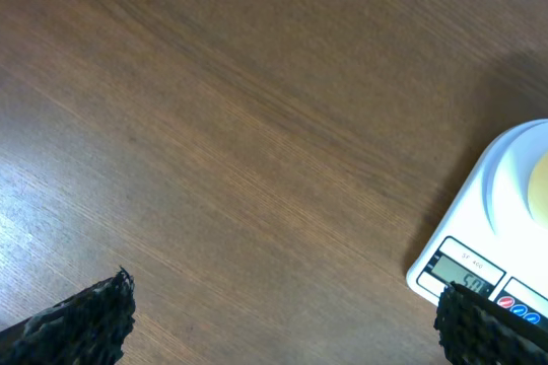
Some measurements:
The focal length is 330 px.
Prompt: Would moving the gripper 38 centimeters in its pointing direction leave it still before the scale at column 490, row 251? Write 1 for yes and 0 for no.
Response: 0

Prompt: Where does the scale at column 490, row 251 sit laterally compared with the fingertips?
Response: 0.187 meters to the right.

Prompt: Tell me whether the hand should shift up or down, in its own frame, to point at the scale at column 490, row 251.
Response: Down.

